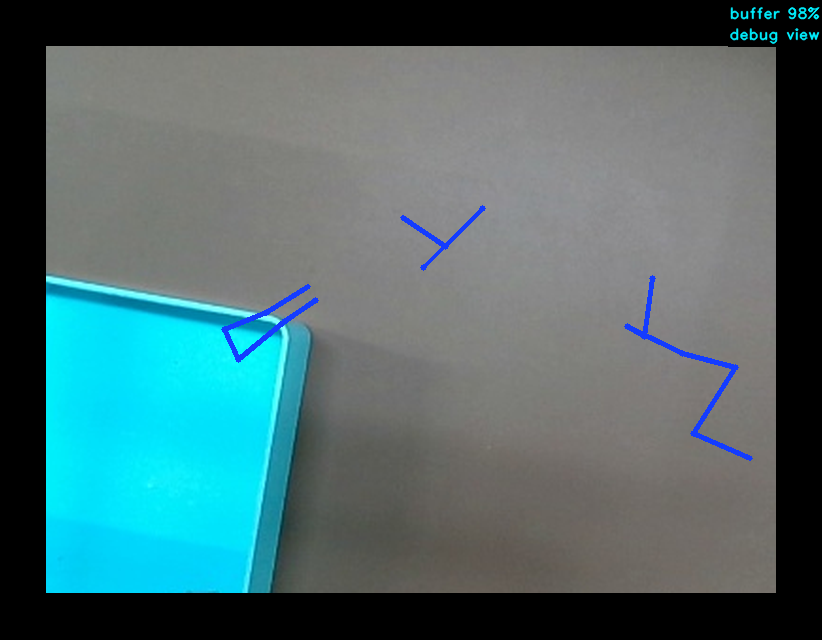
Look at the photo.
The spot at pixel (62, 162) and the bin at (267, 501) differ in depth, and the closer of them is the bin at (267, 501).
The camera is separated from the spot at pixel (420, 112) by 23.7in.
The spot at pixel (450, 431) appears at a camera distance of 23.8in.
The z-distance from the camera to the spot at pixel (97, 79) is 24.8in.
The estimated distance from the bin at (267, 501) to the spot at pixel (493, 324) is 8.8in.
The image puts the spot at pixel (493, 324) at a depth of 23.6in.
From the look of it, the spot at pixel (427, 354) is 23.8in from the camera.
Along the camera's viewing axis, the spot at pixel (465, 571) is 23.9in out.
